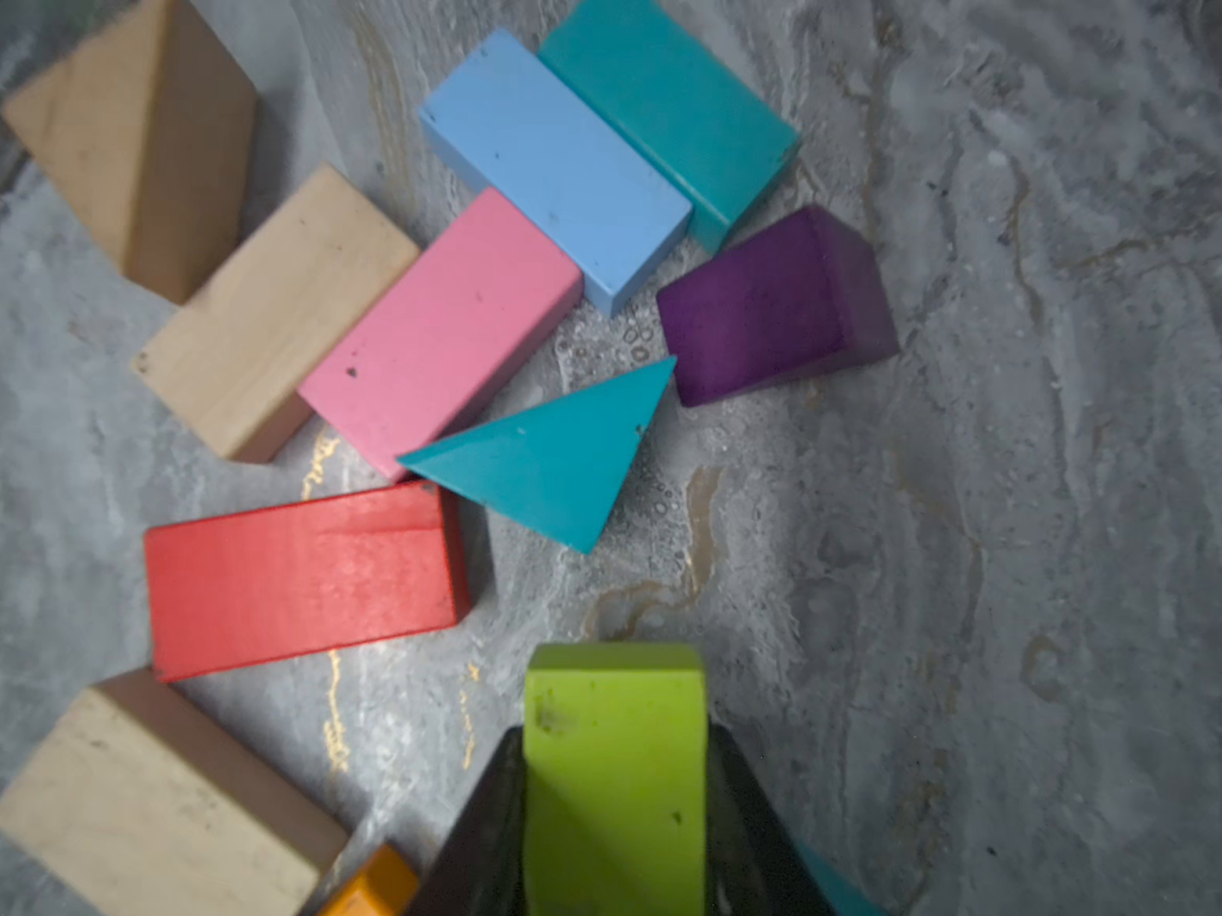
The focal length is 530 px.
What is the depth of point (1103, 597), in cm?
13.5
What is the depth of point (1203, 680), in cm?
13.6
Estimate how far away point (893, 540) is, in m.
0.131
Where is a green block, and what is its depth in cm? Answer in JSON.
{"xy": [614, 702], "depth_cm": 8.1}
